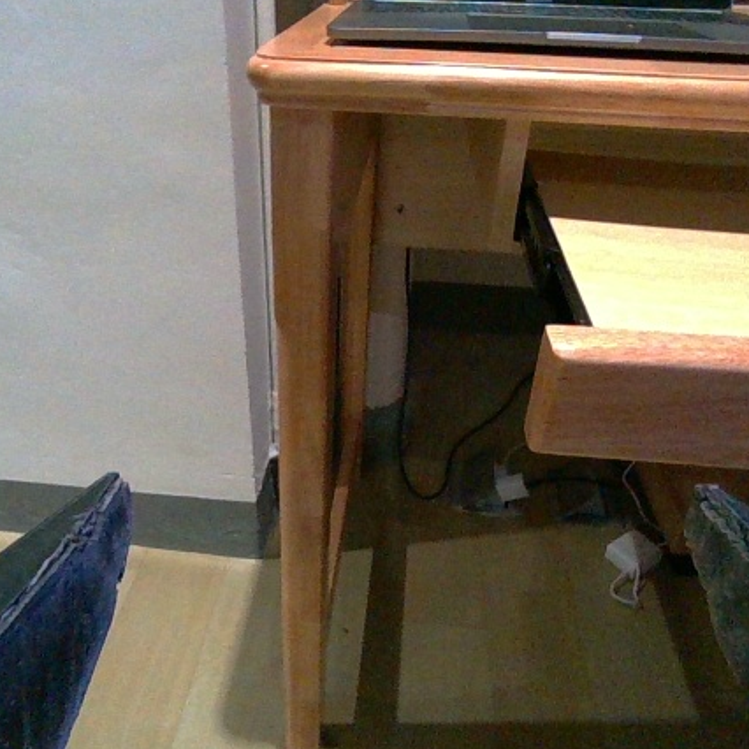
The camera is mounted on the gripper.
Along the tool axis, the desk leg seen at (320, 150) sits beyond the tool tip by 33.5cm.
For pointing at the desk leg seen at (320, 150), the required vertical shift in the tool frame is down.
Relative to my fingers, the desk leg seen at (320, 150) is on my left.
